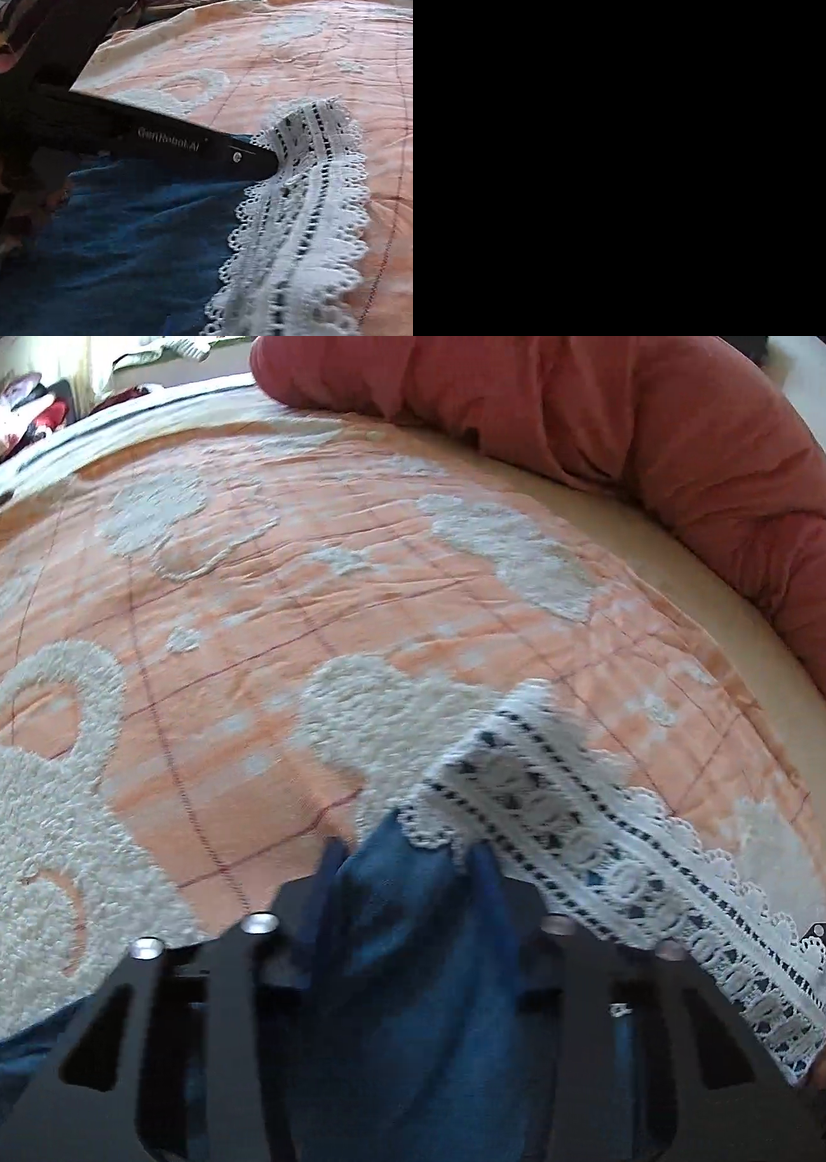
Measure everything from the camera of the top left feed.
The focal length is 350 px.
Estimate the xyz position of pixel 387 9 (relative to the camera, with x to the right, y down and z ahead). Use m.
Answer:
(0.267, -0.259, 0.440)

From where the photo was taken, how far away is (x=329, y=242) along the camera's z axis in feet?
0.38

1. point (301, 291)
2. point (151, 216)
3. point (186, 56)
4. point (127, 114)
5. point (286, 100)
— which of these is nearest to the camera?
point (301, 291)

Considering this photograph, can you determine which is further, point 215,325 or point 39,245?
point 39,245

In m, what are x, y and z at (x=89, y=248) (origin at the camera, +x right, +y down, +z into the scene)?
(-0.064, 0.041, 0.175)

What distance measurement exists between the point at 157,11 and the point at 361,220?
2.789 ft

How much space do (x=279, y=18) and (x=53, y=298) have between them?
51.2 cm

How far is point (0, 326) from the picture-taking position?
0.14 m

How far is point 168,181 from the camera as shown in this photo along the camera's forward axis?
208 millimetres

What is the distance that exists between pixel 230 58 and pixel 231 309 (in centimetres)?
35.7

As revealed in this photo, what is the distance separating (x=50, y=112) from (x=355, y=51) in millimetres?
322

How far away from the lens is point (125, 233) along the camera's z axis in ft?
0.59

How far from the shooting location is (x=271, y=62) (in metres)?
0.36

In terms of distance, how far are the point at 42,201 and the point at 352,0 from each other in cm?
57.5

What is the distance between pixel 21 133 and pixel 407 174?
18.1 cm

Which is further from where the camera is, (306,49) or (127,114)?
(306,49)

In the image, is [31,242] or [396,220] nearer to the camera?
[396,220]

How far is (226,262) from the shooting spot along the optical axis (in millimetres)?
141

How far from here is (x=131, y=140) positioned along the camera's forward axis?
12.9cm

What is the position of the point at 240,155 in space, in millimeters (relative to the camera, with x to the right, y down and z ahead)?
(17, -6, 170)

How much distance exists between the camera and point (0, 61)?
30.29 inches

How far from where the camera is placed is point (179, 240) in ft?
0.53

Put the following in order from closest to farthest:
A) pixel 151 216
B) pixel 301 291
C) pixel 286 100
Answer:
1. pixel 301 291
2. pixel 151 216
3. pixel 286 100
